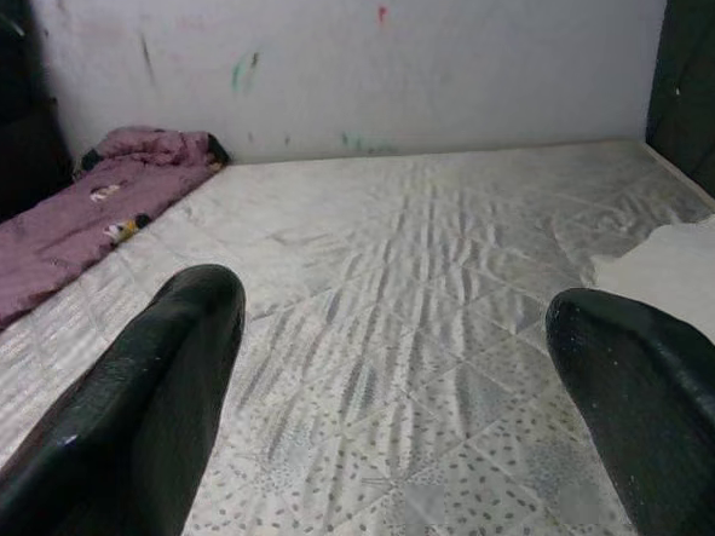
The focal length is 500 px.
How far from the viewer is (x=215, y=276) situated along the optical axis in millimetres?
94

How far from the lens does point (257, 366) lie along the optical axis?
68.7 centimetres

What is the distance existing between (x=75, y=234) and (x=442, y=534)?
107.3cm

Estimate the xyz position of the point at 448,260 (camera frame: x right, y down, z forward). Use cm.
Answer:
(16.2, -1.3, 87.2)

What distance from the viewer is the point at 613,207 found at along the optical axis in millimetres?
975

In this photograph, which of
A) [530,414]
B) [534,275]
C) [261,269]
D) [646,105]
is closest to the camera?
[530,414]

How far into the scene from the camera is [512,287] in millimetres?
778

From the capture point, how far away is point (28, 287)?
95.6 cm

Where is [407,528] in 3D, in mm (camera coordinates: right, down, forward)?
(46, 243, 452)

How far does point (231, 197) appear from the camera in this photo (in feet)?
4.27

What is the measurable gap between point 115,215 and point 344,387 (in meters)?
0.87

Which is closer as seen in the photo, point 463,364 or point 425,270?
point 463,364

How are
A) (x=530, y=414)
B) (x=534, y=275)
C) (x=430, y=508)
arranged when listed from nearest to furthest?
(x=430, y=508) < (x=530, y=414) < (x=534, y=275)

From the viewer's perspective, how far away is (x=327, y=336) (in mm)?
725

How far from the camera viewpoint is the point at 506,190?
111.5 cm

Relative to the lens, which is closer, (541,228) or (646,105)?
(541,228)

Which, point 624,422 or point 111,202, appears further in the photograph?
point 111,202

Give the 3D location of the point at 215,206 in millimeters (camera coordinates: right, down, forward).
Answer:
(-360, -157, 1254)

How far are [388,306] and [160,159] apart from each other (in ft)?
3.44

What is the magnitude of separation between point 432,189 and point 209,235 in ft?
1.74

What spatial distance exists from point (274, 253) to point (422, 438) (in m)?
0.55

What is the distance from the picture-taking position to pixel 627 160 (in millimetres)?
1172

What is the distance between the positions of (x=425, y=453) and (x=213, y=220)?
2.736 ft
